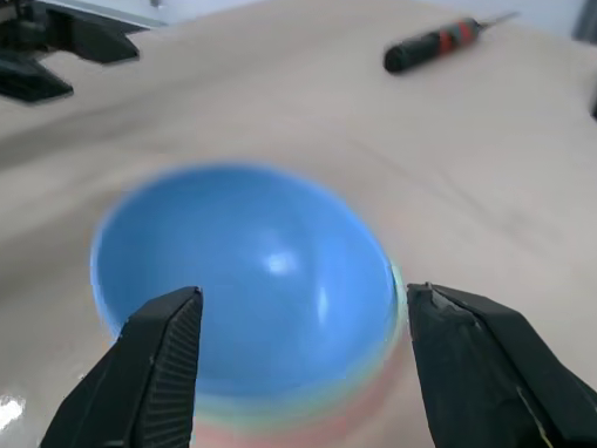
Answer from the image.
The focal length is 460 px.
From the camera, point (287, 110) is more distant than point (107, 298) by 28.5 centimeters.
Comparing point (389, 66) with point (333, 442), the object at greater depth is point (389, 66).
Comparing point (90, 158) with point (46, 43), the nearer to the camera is point (46, 43).
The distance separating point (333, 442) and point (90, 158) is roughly 32.3 centimeters.
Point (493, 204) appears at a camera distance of 35.9 centimeters.
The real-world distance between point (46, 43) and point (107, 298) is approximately 22.0 centimeters.
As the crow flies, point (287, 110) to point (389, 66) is 14.2 centimeters.
